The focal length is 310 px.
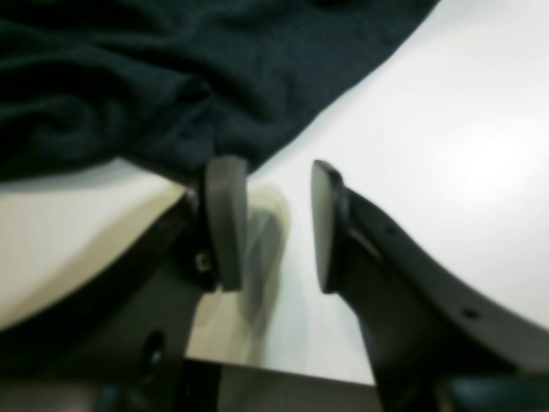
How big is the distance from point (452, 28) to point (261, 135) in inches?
4.07

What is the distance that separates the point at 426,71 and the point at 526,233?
0.272 feet

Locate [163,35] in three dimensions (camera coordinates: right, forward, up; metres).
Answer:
(-0.044, 0.126, 0.068)

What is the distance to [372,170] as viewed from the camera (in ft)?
0.43

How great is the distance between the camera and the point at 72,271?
0.393 ft

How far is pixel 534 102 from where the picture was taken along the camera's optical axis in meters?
0.14

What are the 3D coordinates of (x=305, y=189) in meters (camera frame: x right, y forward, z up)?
(0.013, 0.128, 0.007)

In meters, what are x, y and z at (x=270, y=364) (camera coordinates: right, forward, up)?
(-0.002, 0.119, -0.060)

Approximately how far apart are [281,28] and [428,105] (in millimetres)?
72

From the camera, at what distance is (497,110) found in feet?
0.46

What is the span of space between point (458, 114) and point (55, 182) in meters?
0.17

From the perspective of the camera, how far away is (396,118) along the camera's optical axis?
0.14m

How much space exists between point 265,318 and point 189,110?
0.09 metres

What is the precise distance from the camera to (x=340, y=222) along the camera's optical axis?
8.1cm

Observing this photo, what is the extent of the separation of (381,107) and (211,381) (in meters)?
0.13

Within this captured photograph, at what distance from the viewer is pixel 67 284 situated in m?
0.12

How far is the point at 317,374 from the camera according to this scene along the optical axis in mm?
119

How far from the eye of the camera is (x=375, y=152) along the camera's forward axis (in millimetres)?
134
